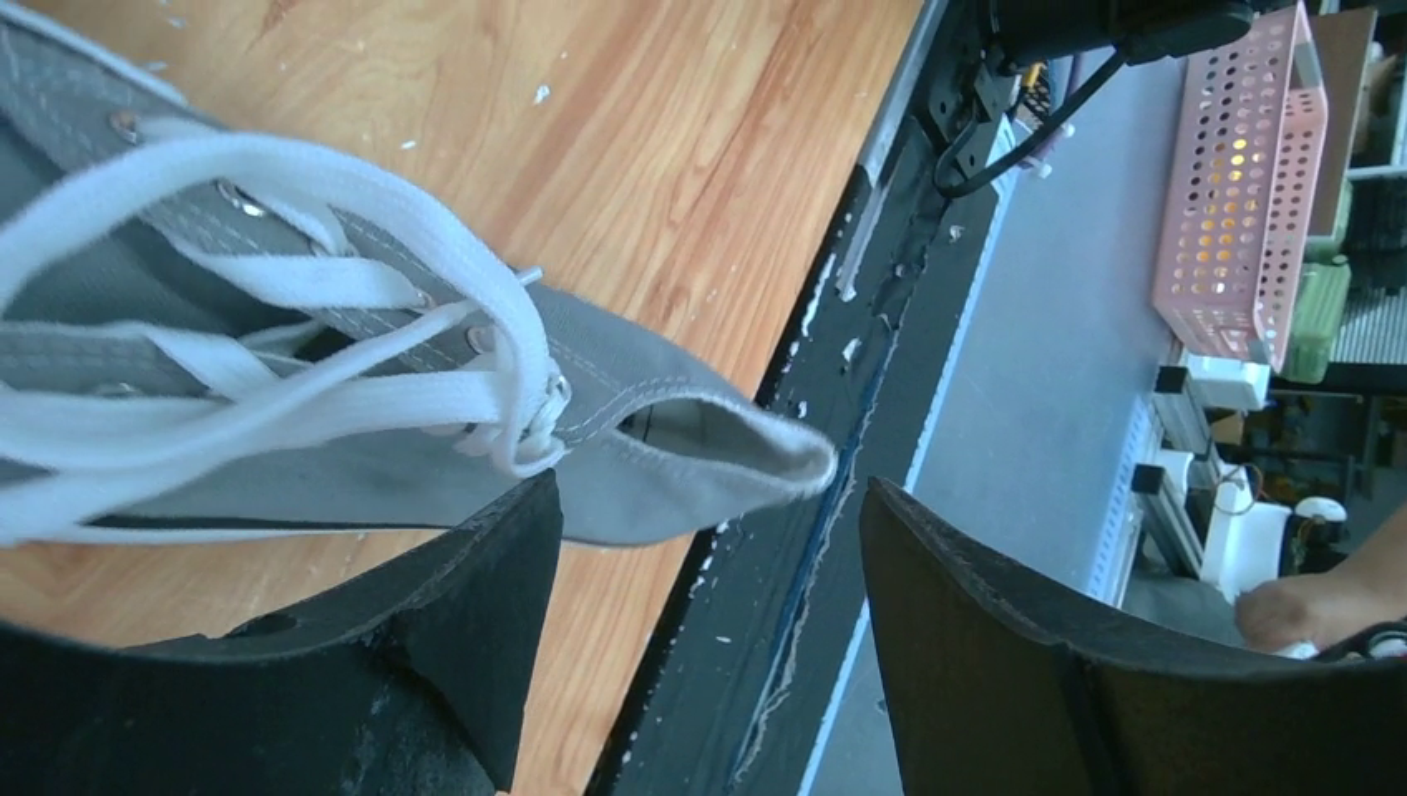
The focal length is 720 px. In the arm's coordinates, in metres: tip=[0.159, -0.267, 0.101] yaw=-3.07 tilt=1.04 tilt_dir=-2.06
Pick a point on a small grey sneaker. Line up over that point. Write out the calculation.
Small grey sneaker: at (291, 368)
Where the gripper would land: (496, 442)
Offset right in the image ≈ -0.069 m
Offset up in the image ≈ 0.025 m
Image right, in the arm's axes = (cos(yaw), sin(yaw)) = (cos(-3.07), sin(-3.07)) = (-0.997, -0.072)
Image up, in the arm's axes = (-sin(yaw), cos(yaw)) = (0.072, -0.997)
Move = offset right × image right + offset up × image up = -0.069 × (-0.997, -0.072) + 0.025 × (0.072, -0.997) = (0.071, -0.020) m
Target = tip + move = (0.159, -0.267) + (0.071, -0.020) = (0.230, -0.287) m
Distance to move = √(0.071² + (-0.020)²) = 0.074 m
Lined up before moving (within 0.02 m)? 0.074 ≥ 0.02, so no
